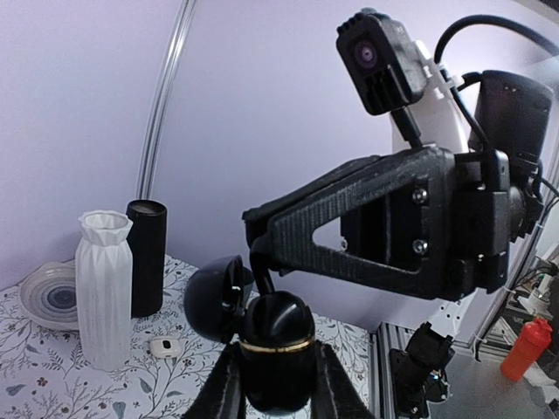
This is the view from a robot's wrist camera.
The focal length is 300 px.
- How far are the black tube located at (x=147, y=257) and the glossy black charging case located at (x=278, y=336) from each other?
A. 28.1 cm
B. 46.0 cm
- B
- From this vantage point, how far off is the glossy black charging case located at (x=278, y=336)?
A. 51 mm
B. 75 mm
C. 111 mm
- B
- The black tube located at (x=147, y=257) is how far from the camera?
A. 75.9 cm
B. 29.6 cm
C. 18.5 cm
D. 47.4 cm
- D
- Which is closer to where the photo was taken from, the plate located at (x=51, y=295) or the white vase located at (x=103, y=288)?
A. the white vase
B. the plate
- A
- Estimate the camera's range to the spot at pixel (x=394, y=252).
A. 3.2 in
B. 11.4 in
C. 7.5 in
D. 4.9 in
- D
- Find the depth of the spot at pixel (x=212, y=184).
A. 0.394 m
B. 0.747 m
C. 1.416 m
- B
